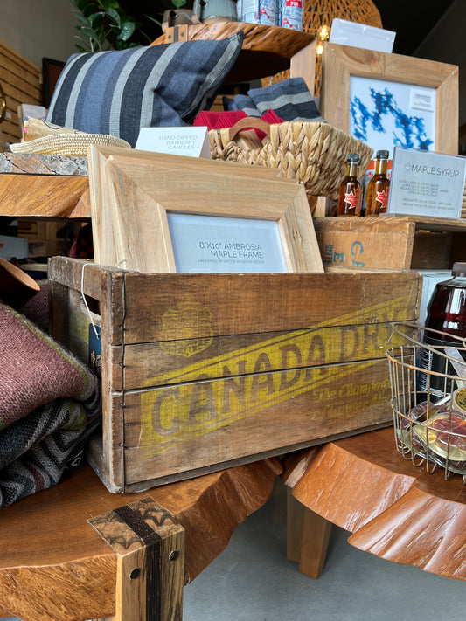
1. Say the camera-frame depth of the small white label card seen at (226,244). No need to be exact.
38 inches
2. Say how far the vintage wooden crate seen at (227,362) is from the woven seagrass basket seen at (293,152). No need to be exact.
19 inches
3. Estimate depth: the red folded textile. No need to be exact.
51 inches
